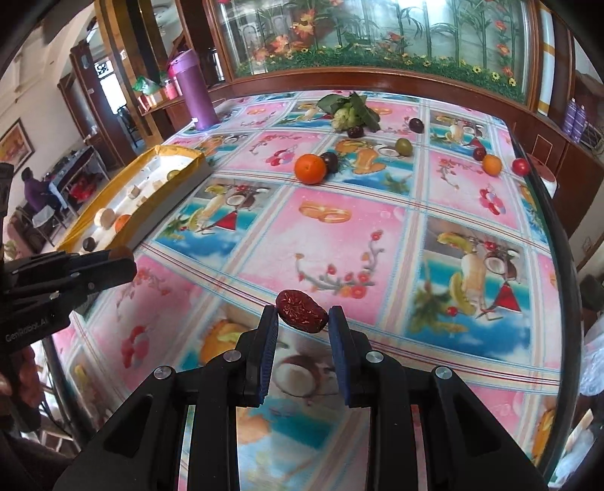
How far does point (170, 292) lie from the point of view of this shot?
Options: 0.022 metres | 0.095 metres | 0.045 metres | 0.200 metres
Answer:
0.200 metres
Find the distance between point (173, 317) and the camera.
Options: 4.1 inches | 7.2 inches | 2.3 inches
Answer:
7.2 inches
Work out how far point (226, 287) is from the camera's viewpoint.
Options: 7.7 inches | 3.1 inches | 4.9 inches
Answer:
7.7 inches
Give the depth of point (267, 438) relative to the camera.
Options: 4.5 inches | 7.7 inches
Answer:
4.5 inches
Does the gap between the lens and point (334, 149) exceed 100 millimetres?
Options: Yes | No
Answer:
Yes
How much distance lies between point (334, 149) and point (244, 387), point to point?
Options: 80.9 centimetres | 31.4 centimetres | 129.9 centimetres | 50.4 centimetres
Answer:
31.4 centimetres
